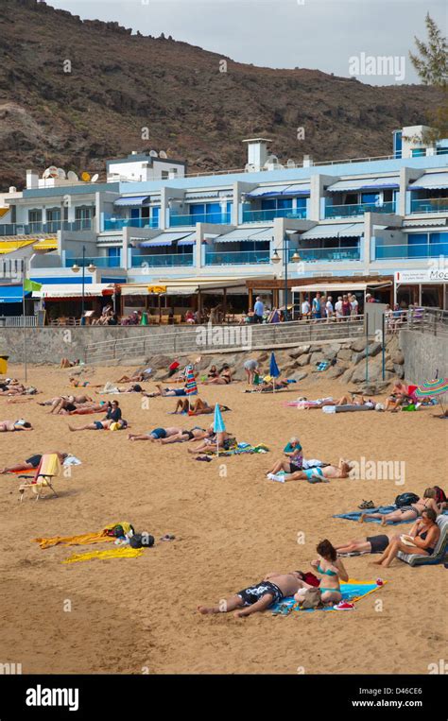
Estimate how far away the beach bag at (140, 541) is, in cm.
1232.0
